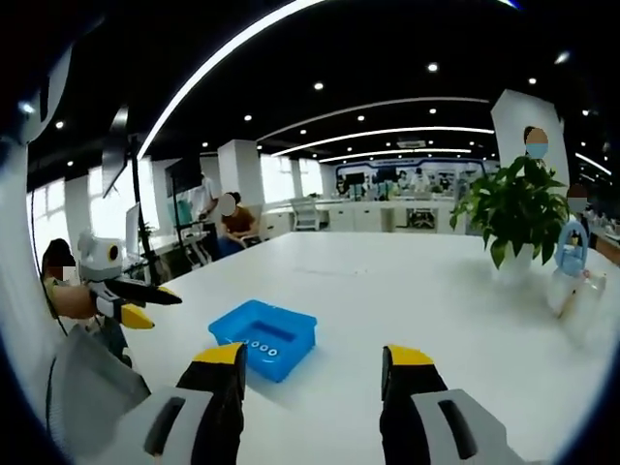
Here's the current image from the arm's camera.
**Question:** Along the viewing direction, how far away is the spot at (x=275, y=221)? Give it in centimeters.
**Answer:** 354.1 centimeters

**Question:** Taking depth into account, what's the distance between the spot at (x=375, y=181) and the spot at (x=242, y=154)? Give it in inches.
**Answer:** 139.7 inches

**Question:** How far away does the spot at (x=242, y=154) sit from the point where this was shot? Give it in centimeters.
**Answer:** 370.0 centimeters

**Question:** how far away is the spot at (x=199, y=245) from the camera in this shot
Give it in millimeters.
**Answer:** 2195 millimeters

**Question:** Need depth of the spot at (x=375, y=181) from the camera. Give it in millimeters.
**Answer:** 5290 millimeters

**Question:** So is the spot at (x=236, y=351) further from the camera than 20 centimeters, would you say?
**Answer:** no

